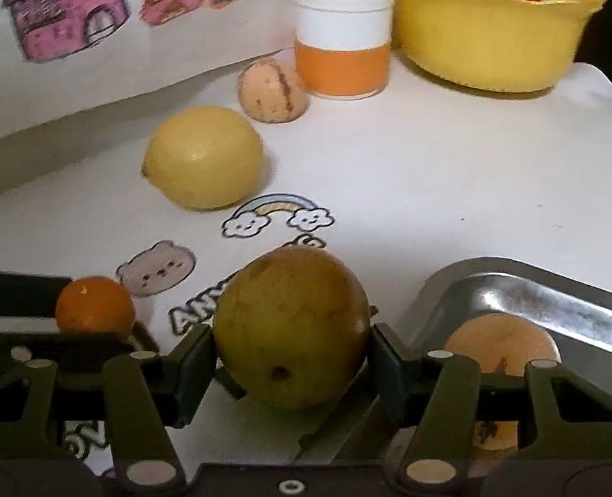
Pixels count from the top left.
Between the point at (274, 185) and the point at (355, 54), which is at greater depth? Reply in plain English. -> Between the point at (274, 185) and the point at (355, 54), the more distant from the lens is the point at (355, 54).
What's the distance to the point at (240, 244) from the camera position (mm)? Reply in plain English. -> The depth of the point at (240, 244) is 237 mm.
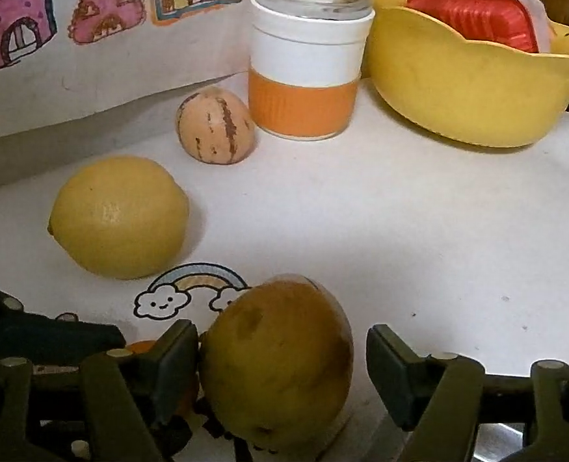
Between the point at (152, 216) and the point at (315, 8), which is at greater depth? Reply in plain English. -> Between the point at (152, 216) and the point at (315, 8), the more distant from the lens is the point at (315, 8).
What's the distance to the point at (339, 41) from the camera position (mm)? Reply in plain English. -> The depth of the point at (339, 41) is 287 mm.
